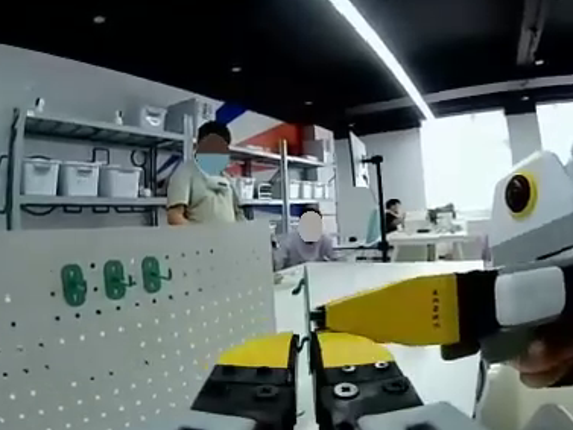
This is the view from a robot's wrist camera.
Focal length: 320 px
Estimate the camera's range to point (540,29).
around 2351 millimetres

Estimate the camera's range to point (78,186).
around 1918 millimetres

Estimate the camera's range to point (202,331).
around 421 millimetres

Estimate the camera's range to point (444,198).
around 5339 millimetres

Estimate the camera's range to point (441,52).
around 3320 millimetres

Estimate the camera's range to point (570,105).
around 3845 millimetres

